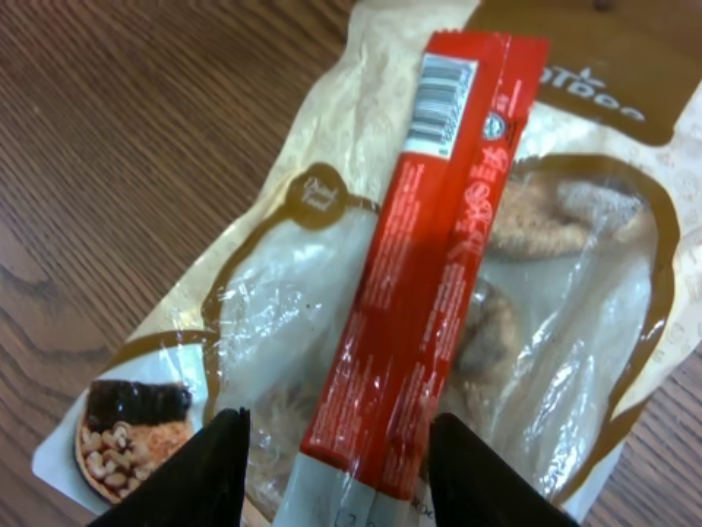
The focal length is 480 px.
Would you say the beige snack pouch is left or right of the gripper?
right
